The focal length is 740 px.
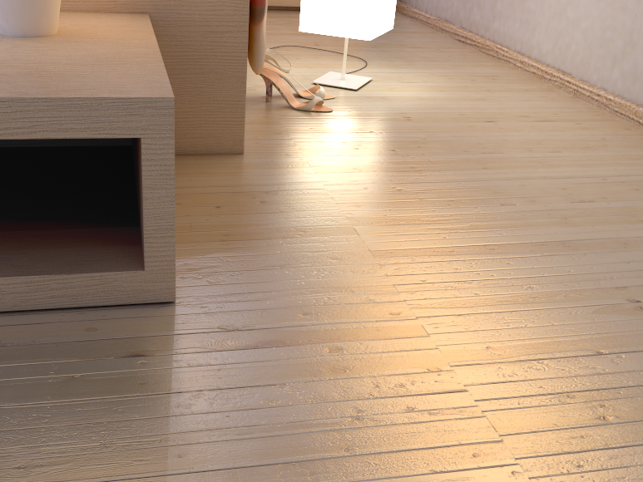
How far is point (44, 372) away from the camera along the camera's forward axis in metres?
0.89

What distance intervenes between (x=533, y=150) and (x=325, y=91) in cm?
68

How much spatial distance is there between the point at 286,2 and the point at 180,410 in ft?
10.1

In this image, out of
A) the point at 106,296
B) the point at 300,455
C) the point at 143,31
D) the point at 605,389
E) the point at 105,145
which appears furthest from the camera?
the point at 105,145

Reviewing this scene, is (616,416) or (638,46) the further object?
(638,46)

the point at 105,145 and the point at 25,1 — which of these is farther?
the point at 105,145

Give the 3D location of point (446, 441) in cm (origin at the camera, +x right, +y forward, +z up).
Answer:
(14, 85, -23)

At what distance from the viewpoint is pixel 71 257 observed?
1047mm

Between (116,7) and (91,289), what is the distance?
0.71 metres

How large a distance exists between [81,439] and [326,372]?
12.3 inches

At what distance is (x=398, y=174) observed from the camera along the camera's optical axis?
1.63 m

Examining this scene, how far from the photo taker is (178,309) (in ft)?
3.45

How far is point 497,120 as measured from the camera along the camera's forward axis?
6.84 feet

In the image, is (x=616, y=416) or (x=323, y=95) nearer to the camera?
(x=616, y=416)

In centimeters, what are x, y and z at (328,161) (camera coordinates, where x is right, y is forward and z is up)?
(2, 167, 18)

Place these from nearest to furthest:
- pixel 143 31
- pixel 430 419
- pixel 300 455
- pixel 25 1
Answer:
pixel 300 455
pixel 430 419
pixel 25 1
pixel 143 31

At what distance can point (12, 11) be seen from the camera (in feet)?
3.84

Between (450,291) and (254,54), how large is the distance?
791 millimetres

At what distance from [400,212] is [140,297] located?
586mm

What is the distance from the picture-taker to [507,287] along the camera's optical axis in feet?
3.91

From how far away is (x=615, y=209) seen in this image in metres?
1.54

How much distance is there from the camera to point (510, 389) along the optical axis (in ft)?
3.11

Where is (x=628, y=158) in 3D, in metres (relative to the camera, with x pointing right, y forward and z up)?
(0.75, 1.86, 0.20)
